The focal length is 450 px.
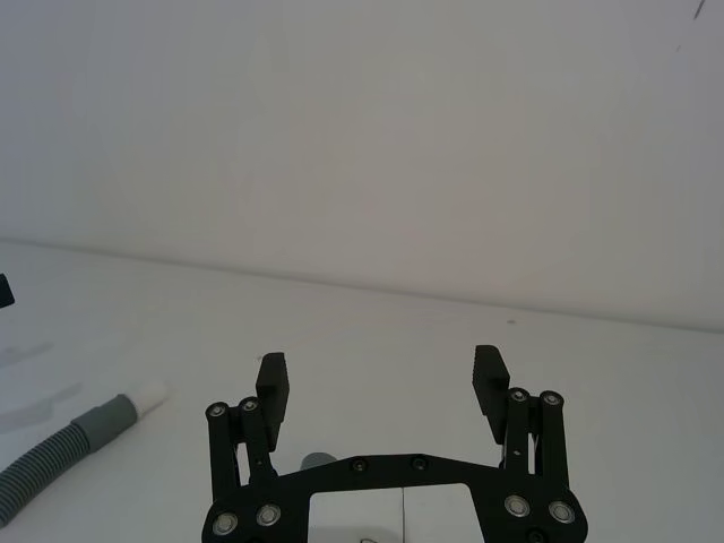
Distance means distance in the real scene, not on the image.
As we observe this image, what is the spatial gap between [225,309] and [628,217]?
17.65 inches

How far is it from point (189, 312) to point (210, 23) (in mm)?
303

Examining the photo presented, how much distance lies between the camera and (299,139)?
0.500 meters

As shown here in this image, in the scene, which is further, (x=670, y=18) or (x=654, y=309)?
(x=654, y=309)

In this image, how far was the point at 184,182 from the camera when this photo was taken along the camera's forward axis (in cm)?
55.0

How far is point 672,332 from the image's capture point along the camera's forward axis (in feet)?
1.564

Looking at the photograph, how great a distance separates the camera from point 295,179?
0.525 m

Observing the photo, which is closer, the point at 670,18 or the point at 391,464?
the point at 391,464

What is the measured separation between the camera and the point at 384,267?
22.02 inches

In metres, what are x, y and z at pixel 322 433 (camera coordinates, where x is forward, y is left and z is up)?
(0.348, 0.032, -0.127)

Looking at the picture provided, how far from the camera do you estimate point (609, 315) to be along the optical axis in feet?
1.766

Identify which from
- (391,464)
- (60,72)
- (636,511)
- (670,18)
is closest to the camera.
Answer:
(391,464)

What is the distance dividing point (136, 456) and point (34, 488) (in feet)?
0.201

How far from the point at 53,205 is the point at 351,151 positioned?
418mm

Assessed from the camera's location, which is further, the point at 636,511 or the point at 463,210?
the point at 463,210

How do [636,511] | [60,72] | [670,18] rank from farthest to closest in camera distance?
[60,72], [670,18], [636,511]

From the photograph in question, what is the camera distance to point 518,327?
0.471 metres

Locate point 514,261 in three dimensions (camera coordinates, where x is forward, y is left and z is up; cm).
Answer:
(52.7, -17.8, 1.2)

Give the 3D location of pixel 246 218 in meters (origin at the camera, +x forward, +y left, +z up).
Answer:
(0.562, 0.149, 0.067)

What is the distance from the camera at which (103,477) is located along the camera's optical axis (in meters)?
0.309

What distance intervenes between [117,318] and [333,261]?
0.251 metres

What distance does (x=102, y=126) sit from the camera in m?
0.528

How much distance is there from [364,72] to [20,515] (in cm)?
45.5
